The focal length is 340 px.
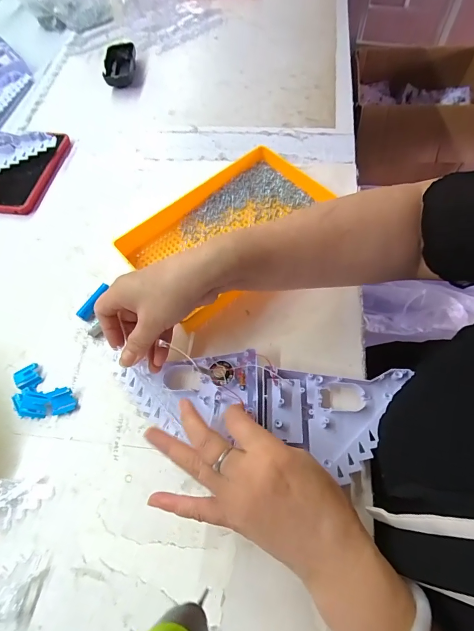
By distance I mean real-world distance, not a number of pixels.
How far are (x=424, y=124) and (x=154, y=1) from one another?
87.4 centimetres

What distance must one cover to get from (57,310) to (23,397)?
10.9 cm

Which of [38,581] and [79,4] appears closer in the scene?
[38,581]

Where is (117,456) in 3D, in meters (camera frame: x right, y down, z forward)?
(-0.117, 0.138, 0.334)

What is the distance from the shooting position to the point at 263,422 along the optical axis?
31.4cm

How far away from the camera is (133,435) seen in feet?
1.13

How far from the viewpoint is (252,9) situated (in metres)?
0.72

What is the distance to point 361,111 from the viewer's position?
106.5 centimetres

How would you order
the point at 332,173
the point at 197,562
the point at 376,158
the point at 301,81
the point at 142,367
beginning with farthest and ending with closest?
the point at 376,158, the point at 301,81, the point at 332,173, the point at 142,367, the point at 197,562

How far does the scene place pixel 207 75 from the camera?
0.60m

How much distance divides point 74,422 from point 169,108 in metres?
0.51

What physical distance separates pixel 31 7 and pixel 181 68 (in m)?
0.35

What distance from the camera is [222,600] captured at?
0.28 m

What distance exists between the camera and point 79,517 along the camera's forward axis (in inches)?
12.22

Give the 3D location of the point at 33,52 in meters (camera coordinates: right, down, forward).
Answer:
(-0.448, -0.579, 0.749)

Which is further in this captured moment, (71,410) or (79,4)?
(79,4)

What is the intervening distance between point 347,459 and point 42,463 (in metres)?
0.29

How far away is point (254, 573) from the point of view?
0.29 metres

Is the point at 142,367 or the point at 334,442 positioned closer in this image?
the point at 334,442

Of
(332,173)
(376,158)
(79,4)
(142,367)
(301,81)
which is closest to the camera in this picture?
(142,367)

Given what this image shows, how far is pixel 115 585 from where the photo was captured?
0.29m

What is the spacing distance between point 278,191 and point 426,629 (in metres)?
0.44

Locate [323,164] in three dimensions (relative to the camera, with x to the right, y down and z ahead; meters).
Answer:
(0.126, -0.221, 0.496)
